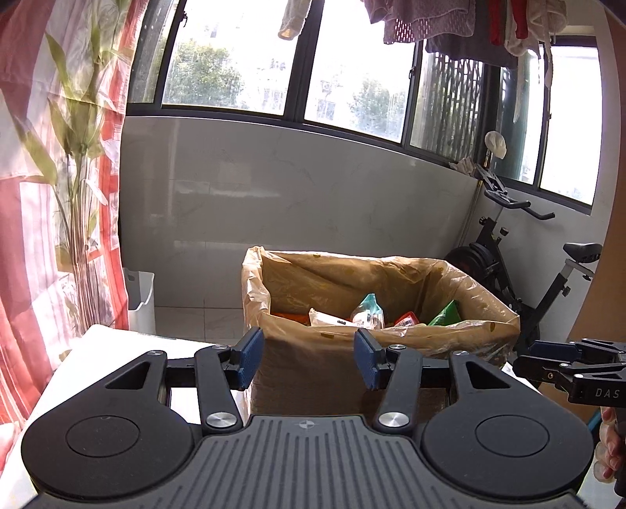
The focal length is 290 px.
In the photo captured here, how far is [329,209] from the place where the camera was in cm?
155.4

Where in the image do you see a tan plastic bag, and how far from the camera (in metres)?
(430, 333), 0.230 metres

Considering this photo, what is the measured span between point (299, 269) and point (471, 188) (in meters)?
1.90

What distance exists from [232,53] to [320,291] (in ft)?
4.71

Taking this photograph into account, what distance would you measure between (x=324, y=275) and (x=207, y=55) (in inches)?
56.31

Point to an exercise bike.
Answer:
[509,273]

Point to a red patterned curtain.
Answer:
(59, 195)

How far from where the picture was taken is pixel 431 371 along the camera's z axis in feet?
0.30

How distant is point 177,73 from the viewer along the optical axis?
1.15 m

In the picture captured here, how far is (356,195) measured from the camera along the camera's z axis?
1573mm

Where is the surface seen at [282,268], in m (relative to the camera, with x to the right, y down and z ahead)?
(-0.033, 0.006, 0.386)

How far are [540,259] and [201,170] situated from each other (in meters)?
1.92

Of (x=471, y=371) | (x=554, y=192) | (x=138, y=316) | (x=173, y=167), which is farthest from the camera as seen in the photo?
(x=554, y=192)

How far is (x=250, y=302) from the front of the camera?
0.756 feet

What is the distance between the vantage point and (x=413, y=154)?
66.32 inches

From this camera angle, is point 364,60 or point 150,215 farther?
point 364,60

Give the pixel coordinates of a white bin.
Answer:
(141, 298)

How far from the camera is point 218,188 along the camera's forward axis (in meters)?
1.33

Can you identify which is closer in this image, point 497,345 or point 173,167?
point 497,345

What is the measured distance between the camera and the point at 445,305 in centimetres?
40.0

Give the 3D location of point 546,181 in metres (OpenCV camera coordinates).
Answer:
(1.586, -0.546, 1.409)
